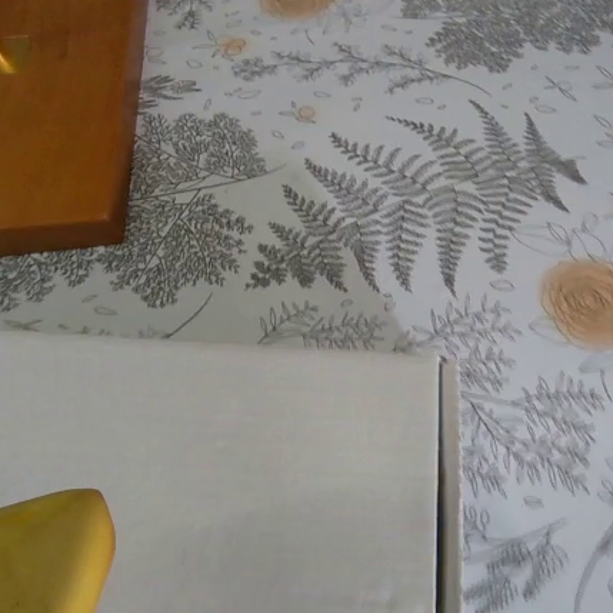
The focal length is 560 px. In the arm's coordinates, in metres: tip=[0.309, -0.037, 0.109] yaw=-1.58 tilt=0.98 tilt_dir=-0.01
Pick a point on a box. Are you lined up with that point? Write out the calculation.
Box: at (279, 485)
Spot straight below the gripper: (386, 561)
Gap right in the picture ≈ -0.031 m
Gap up in the picture ≈ 0.020 m
Picture right, in the arm's axes = (cos(yaw), sin(yaw)) = (cos(-1.58), sin(-1.58)) = (-0.009, -1.000)
Picture up, in the arm's axes = (-sin(yaw), cos(yaw)) = (1.000, -0.009)
Move = gap right × picture right + gap up × picture up = -0.031 × (-0.009, -1.000) + 0.020 × (1.000, -0.009) = (0.020, 0.031) m
Target = tip + move = (0.309, -0.037) + (0.020, 0.031) = (0.329, -0.006) m
Distance to move = √(0.020² + 0.031²) = 0.037 m
Lined up (within 0.02 m)? 0.037 ≥ 0.02, so no
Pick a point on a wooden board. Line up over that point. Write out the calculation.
Wooden board: at (27, 149)
Spot straight below the gripper: (386, 561)
Gap right in the picture ≈ -0.151 m
Gap up in the picture ≈ 0.162 m
Picture right, in the arm's axes = (cos(yaw), sin(yaw)) = (cos(-1.58), sin(-1.58)) = (-0.009, -1.000)
Picture up, in the arm's axes = (-sin(yaw), cos(yaw)) = (1.000, -0.009)
Move = gap right × picture right + gap up × picture up = -0.151 × (-0.009, -1.000) + 0.162 × (1.000, -0.009) = (0.163, 0.150) m
Target = tip + move = (0.309, -0.037) + (0.163, 0.150) = (0.472, 0.113) m
Distance to move = √(0.163² + 0.150²) = 0.222 m
Lined up before the move (within 0.02 m)? 0.222 ≥ 0.02, so no
